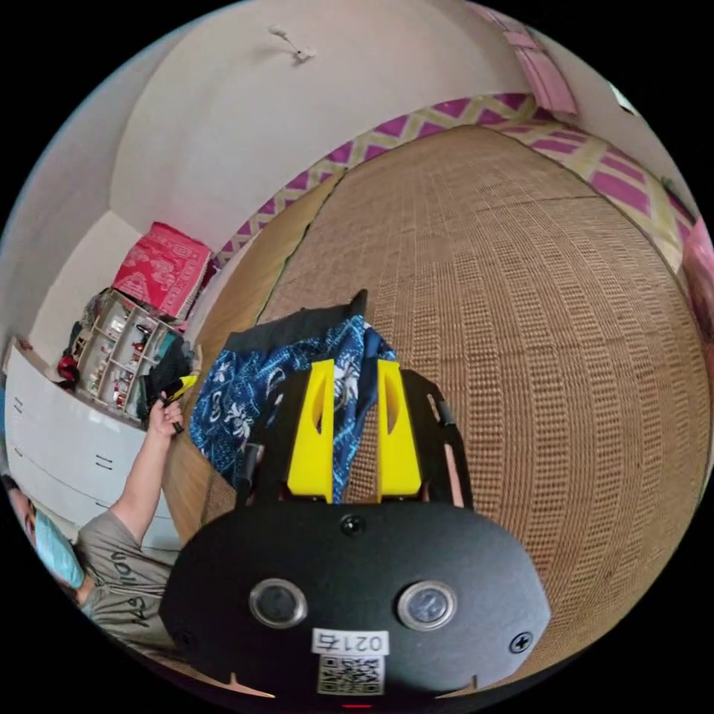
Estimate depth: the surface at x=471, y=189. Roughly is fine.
Roughly 52 cm.
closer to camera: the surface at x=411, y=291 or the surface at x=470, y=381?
The surface at x=470, y=381.
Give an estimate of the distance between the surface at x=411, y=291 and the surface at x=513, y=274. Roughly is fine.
Roughly 24 cm.
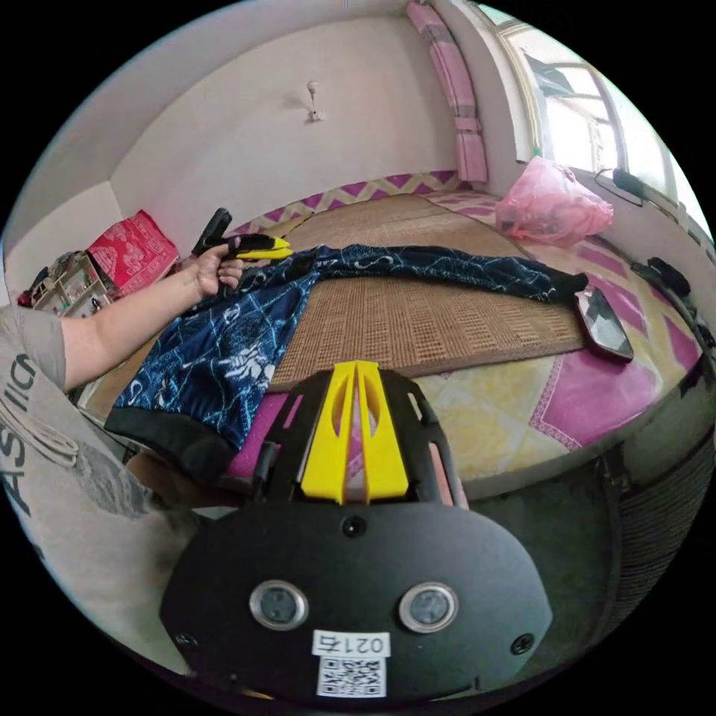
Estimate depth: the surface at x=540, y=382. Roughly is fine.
Roughly 33 cm.
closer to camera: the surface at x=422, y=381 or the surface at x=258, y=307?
The surface at x=422, y=381.
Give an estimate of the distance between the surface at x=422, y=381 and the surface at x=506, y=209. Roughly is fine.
Roughly 114 cm.
